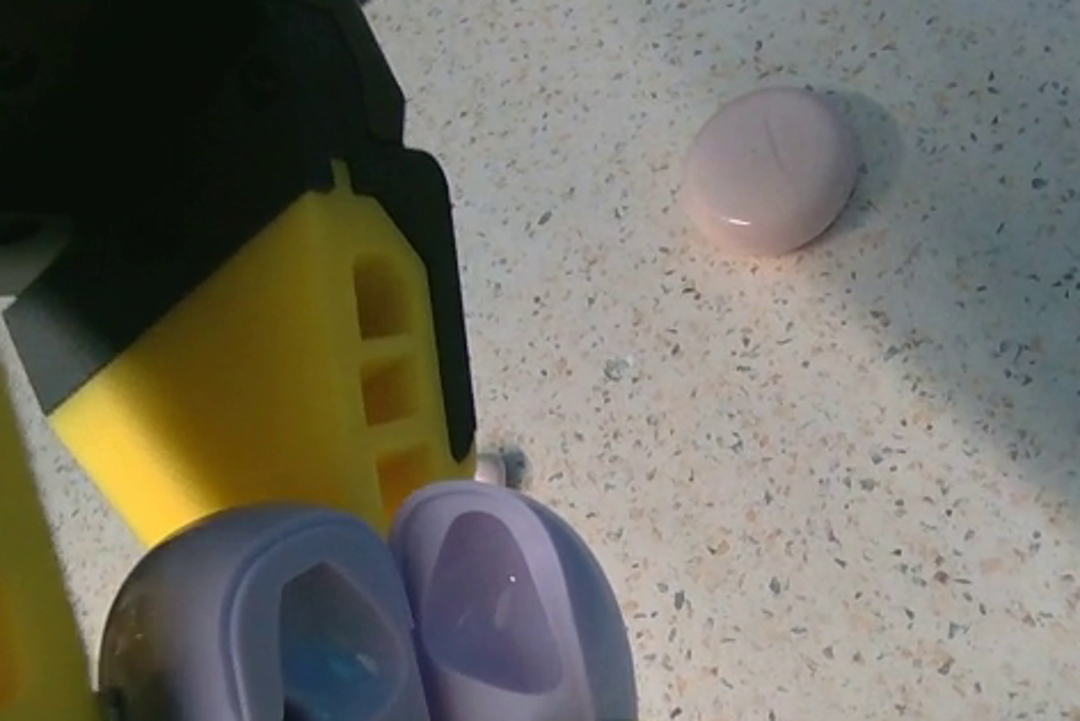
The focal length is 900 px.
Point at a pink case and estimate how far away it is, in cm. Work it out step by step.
Position in the image: (767, 168)
Opposite edges: (707, 235), (839, 103)
Size in pixels = sqrt((839 - 707)^2 + (235 - 103)^2) = 187 px
Physical size ≈ 5.1 cm
Depth = focal length * physical size / size in pixels = 900 * 5.1 / 187 = 24.5 cm
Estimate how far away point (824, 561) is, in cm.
22.9
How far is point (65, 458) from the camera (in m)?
0.379
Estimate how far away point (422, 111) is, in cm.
34.2
